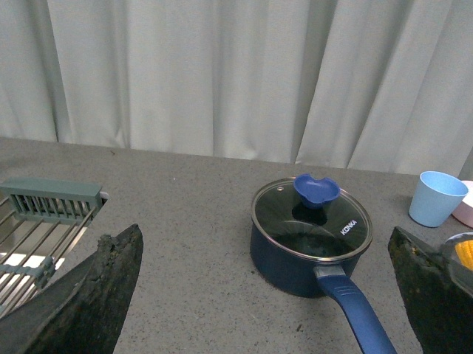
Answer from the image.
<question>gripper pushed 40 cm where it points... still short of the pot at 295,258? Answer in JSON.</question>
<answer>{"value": false}</answer>
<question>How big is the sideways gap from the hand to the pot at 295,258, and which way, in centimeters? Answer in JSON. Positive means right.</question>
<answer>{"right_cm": 6.2}</answer>
